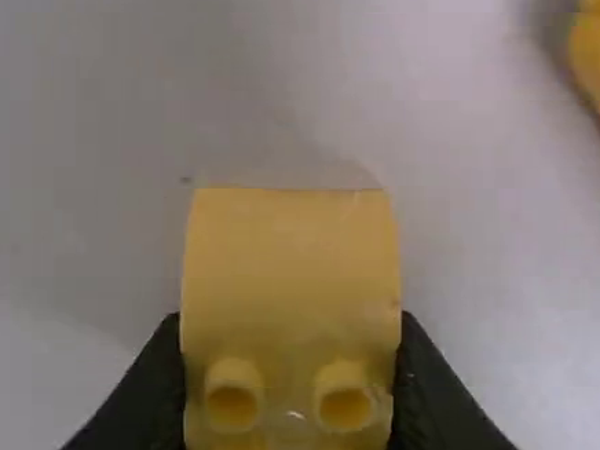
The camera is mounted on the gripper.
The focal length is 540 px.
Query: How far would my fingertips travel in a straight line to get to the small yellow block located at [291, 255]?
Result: 3 centimetres.
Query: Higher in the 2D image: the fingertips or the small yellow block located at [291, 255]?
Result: The small yellow block located at [291, 255].
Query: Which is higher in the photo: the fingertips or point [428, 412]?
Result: The fingertips.
